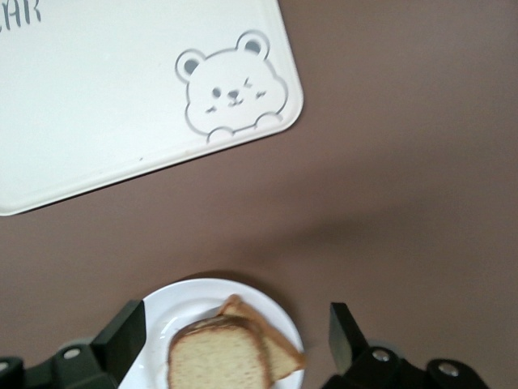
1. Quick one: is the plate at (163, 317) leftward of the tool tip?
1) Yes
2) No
1) Yes
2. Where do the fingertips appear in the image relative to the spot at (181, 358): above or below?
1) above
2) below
1) above
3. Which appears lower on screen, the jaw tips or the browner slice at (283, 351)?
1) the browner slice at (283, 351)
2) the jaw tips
1) the browner slice at (283, 351)
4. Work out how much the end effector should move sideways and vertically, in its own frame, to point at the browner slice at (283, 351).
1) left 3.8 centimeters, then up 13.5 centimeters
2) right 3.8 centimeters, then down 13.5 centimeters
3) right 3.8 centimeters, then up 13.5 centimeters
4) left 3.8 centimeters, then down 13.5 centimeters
2) right 3.8 centimeters, then down 13.5 centimeters
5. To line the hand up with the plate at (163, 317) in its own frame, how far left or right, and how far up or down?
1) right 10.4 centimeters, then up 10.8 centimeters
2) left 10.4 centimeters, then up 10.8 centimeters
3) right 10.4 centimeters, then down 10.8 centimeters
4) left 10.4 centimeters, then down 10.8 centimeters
4) left 10.4 centimeters, then down 10.8 centimeters
